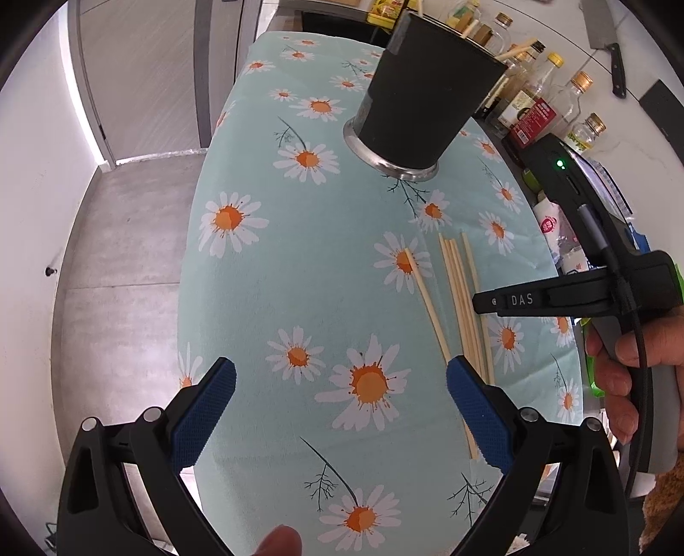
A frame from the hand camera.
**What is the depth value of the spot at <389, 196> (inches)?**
9.5in.

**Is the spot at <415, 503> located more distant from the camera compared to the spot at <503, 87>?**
Nope.

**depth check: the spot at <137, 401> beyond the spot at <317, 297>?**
Yep.

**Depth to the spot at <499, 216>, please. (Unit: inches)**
11.5in.

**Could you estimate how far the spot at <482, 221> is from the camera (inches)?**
10.8in.

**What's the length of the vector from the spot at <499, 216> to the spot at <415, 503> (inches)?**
13.0in.

